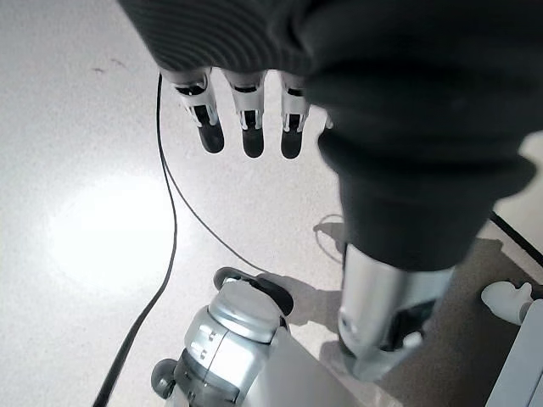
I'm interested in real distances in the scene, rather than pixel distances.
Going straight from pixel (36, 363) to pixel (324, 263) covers 0.660 m.
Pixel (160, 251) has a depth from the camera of 0.592 m.
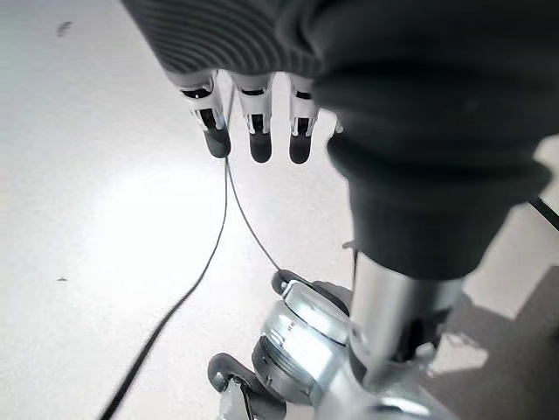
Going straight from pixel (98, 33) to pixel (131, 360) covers 0.818 m.
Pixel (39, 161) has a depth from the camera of 0.670 m.
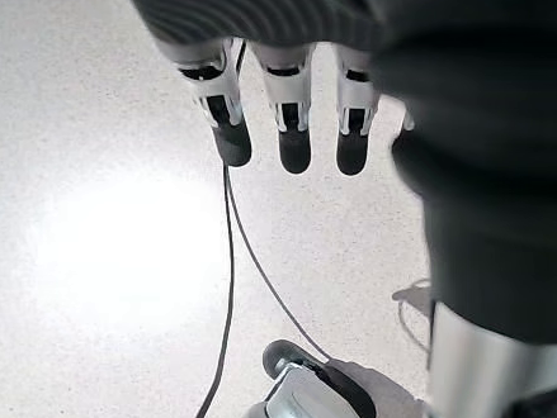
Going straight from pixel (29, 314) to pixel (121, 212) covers 0.200 m.
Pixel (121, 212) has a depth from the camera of 0.638 m.
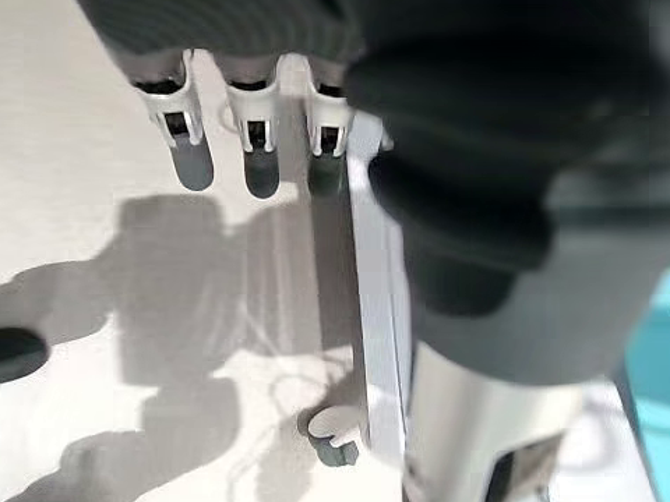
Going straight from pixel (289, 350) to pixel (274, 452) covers 0.172 m.
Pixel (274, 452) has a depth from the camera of 0.671 m.
